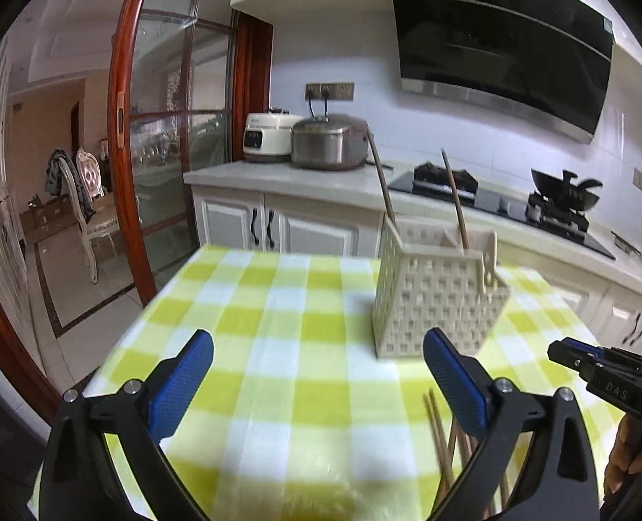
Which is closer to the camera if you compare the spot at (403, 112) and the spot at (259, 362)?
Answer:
The spot at (259, 362).
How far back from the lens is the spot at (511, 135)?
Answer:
0.795 m.
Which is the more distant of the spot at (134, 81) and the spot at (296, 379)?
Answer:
The spot at (134, 81).
